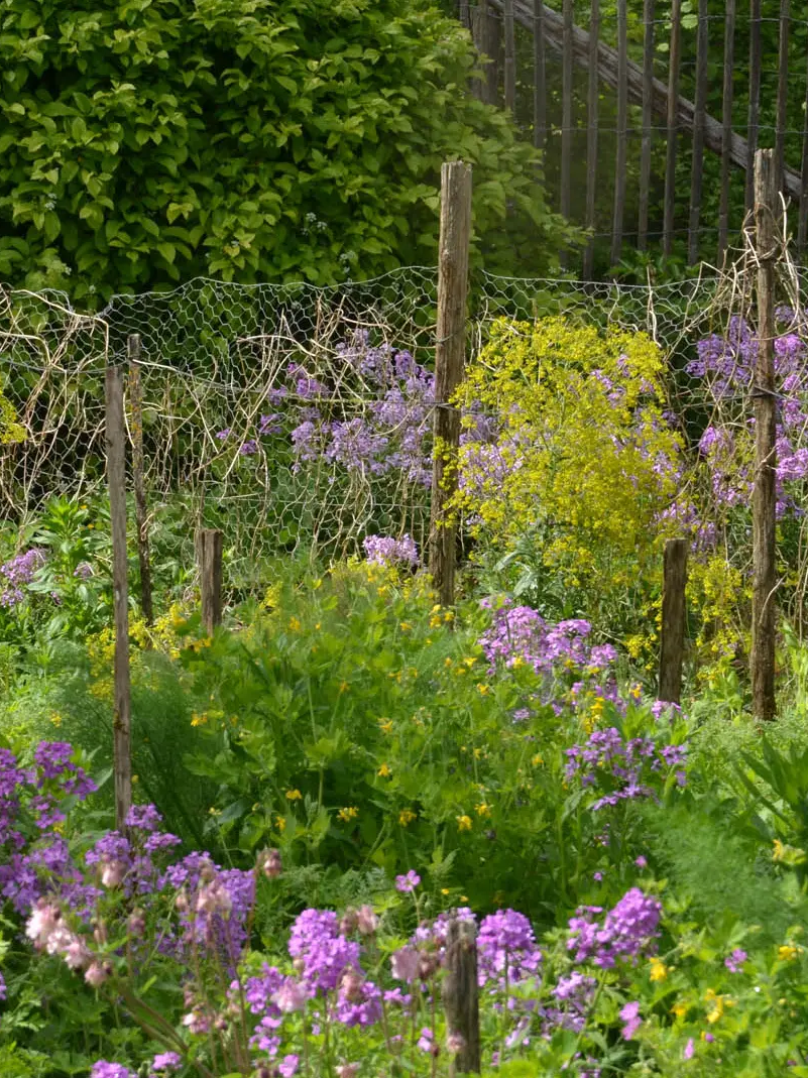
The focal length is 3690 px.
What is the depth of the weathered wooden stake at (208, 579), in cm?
826.6
